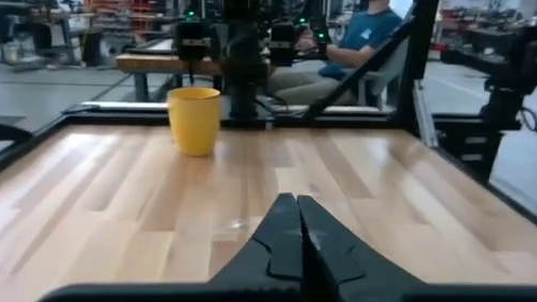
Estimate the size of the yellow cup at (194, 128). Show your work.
Actual span: about 12.5 cm
Opposite edges: (194, 87), (194, 155)
Span in the image = 155 - 87 = 68 px
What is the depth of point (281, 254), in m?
0.069
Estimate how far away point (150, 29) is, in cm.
487.5
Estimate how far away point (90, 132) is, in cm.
72.1
